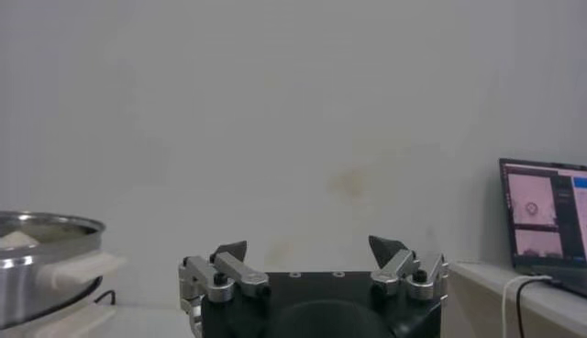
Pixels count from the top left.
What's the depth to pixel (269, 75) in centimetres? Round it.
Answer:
71 centimeters
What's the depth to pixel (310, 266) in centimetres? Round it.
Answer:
70 centimeters
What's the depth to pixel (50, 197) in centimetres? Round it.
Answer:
69 centimeters
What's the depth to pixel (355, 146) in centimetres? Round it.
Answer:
72 centimeters
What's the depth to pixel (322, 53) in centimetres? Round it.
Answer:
72 centimeters
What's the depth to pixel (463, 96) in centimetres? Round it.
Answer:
74 centimeters
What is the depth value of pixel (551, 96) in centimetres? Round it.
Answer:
76 centimeters
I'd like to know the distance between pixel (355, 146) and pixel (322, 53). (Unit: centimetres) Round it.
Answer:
23 centimeters
